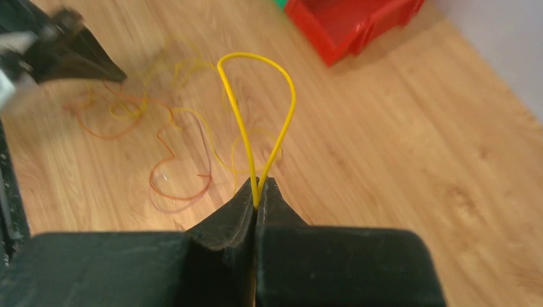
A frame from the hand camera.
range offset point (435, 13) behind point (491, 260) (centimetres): 9.3
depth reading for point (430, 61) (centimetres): 40.6
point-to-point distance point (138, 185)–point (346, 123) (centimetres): 31.6
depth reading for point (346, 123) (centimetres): 39.5
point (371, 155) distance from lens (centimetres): 37.9
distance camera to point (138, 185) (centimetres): 40.1
